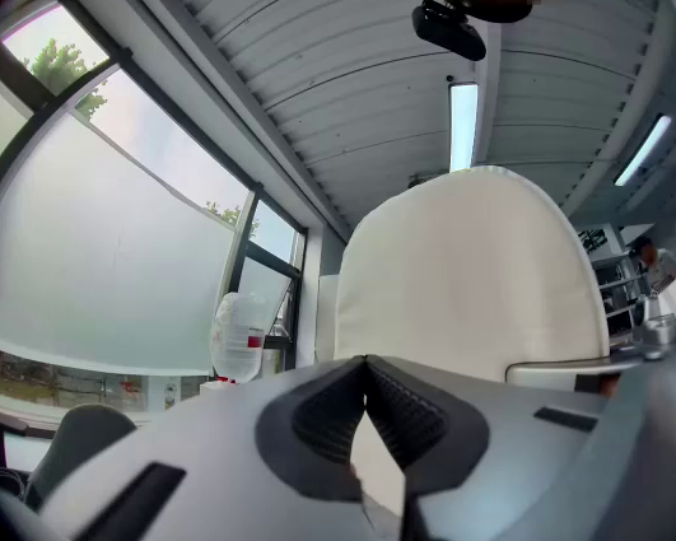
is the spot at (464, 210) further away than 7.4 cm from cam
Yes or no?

yes

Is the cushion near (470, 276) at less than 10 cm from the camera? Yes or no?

no

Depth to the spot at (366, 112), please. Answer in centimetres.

114.8 cm

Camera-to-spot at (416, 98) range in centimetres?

97.9 cm

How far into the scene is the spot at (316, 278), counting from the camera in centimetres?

200.2 cm

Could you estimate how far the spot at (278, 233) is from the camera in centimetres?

188.6 cm

